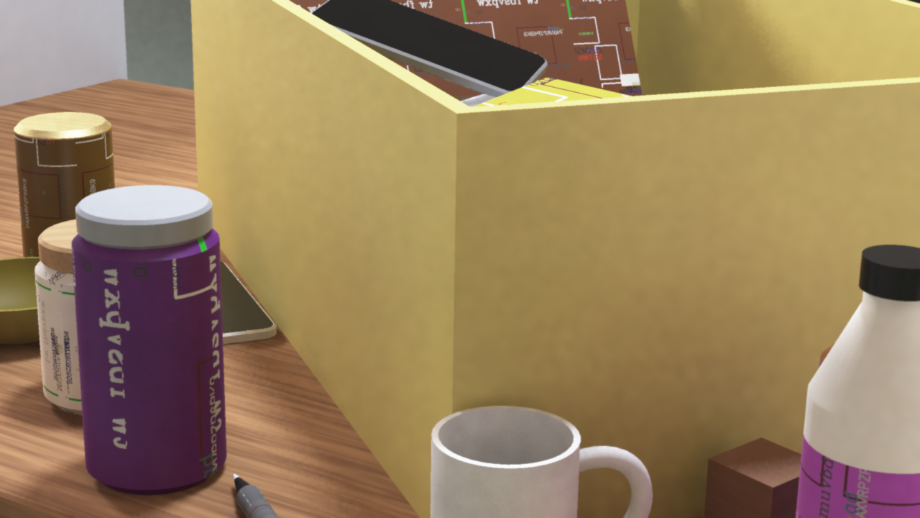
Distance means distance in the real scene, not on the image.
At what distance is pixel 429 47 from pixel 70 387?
0.332 m

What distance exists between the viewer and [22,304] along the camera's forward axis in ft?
3.521

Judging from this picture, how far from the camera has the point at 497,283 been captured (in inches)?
28.56

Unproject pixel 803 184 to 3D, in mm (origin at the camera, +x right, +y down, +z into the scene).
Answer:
(168, -36, 769)

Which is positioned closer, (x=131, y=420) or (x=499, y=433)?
(x=499, y=433)

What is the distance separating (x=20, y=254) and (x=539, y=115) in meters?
0.620

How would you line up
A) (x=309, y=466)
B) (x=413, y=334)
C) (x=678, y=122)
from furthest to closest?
(x=309, y=466), (x=413, y=334), (x=678, y=122)

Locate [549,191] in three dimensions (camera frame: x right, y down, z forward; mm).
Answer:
(41, -31, 721)

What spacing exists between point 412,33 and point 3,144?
61.7 cm

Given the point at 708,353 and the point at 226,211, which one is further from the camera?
the point at 226,211

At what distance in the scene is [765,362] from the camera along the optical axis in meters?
0.793

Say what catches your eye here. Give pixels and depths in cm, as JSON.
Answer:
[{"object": "phone", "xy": [435, 45], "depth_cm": 105.8}]

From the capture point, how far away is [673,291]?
76.1 cm

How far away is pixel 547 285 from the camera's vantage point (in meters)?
0.735

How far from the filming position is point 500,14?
4.026 ft

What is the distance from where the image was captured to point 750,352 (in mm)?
788

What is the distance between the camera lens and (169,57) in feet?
13.677

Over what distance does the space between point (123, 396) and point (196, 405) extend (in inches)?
1.49
